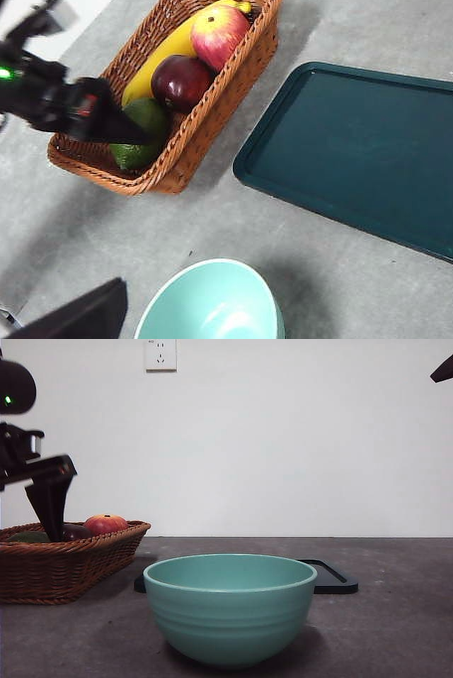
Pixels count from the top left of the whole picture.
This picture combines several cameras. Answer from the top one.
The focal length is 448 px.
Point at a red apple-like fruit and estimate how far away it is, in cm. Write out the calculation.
Position in the image: (219, 33)
Edges: (199, 57), (235, 7)
Size in pixels = sqrt((235 - 199)**2 + (57 - 7)**2) = 62 px
Physical size ~ 6.9 cm
Distance = focal length * physical size / size in pixels = 448 * 6.9 / 62 = 49.9 cm
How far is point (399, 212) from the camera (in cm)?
37.3
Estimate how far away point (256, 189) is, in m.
0.448
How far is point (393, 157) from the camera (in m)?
0.403
